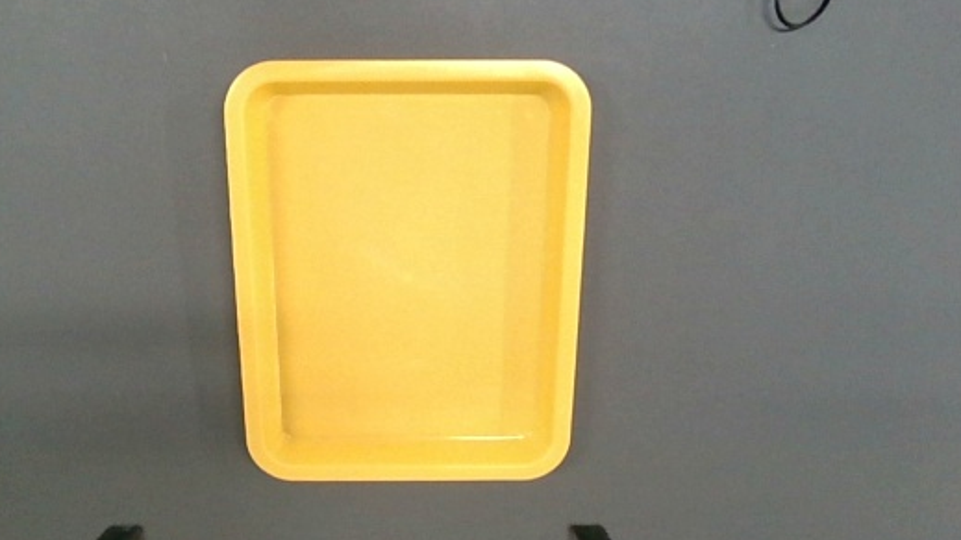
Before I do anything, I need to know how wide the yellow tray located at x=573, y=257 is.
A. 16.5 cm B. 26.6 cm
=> B
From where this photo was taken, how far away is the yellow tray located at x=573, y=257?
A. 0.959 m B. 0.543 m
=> B
